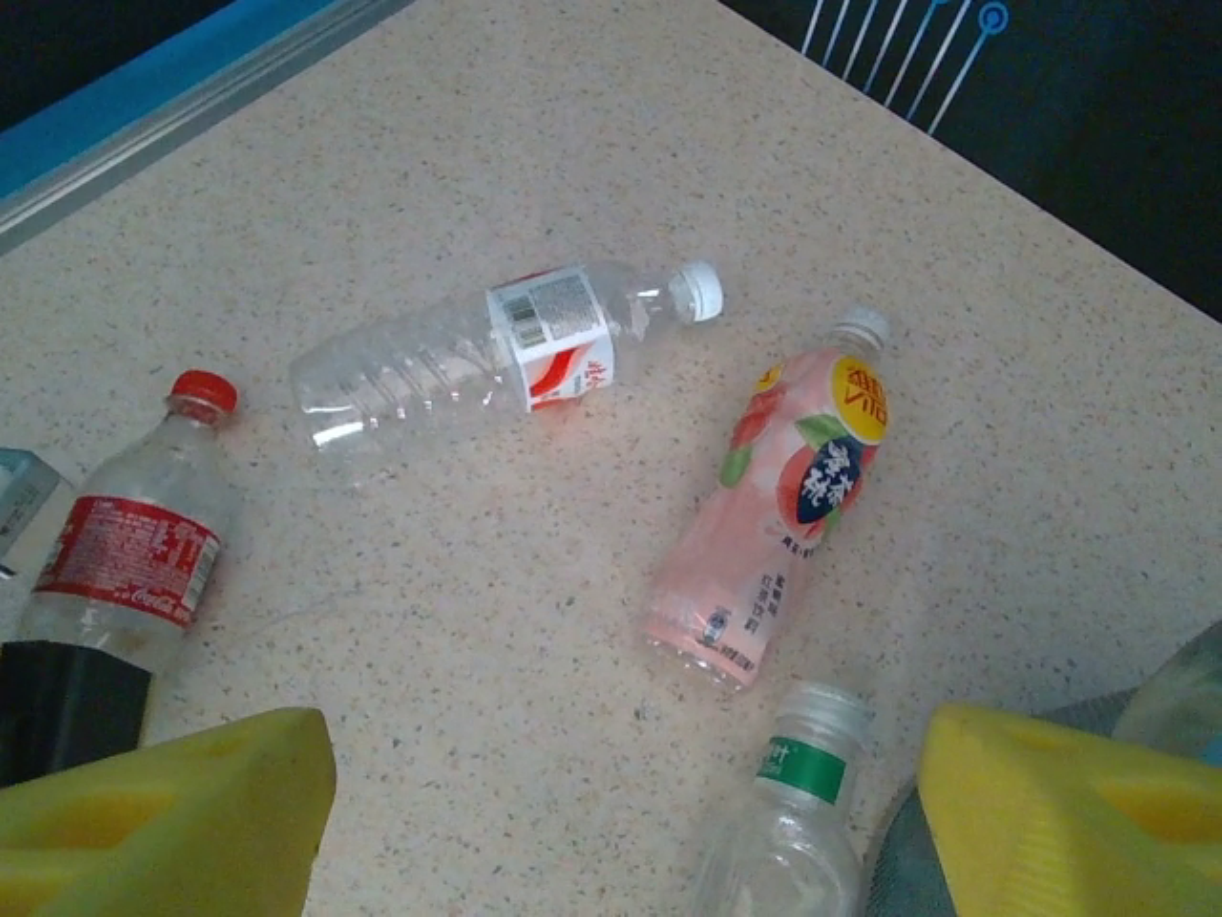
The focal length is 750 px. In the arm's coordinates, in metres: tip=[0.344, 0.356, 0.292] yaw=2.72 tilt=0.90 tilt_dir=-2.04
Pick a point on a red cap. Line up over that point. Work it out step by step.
Red cap: at (205, 386)
Where the gripper would land: (587, 796)
Offset right in the picture ~ -0.204 m
Offset up in the picture ~ 0.195 m
Picture right, in the arm's axes = (cos(yaw), sin(yaw)) = (cos(2.72), sin(2.72)) = (-0.912, 0.409)
Picture up, in the arm's axes = (-sin(yaw), cos(yaw)) = (-0.409, -0.912)
Move = offset right * picture right + offset up * picture up = -0.204 * (-0.912, 0.409) + 0.195 * (-0.409, -0.912) = (0.106, -0.261) m
New position = tip + move = (0.344, 0.356) + (0.106, -0.261) = (0.450, 0.095) m
Distance to move = sqrt(0.106**2 + (-0.261)**2) = 0.282 m
Lined up before the move (within 0.02 m)? 0.282 >= 0.02, so no
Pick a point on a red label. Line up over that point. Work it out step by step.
Red label: at (125, 553)
Where the gripper would land: (587, 796)
Offset right in the picture ~ -0.208 m
Offset up in the picture ~ 0.096 m
Picture right, in the arm's axes = (cos(yaw), sin(yaw)) = (cos(2.72), sin(2.72)) = (-0.912, 0.409)
Picture up, in the arm's axes = (-sin(yaw), cos(yaw)) = (-0.409, -0.912)
Move = offset right * picture right + offset up * picture up = -0.208 * (-0.912, 0.409) + 0.096 * (-0.409, -0.912) = (0.150, -0.173) m
New position = tip + move = (0.344, 0.356) + (0.150, -0.173) = (0.494, 0.183) m
Distance to move = sqrt(0.150**2 + (-0.173)**2) = 0.229 m
Lined up before the move (within 0.02 m)? 0.229 >= 0.02, so no
